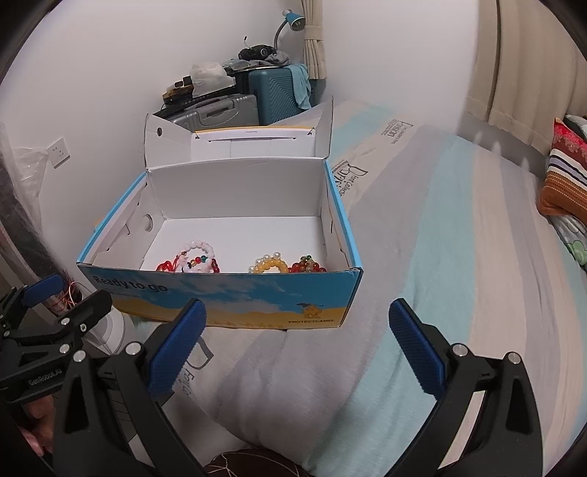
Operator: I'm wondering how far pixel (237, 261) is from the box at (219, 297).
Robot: 13.4 cm
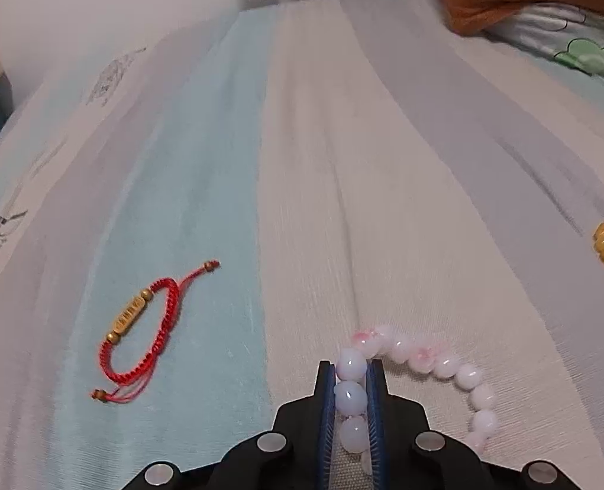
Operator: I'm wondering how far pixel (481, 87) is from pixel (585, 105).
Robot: 15.8 cm
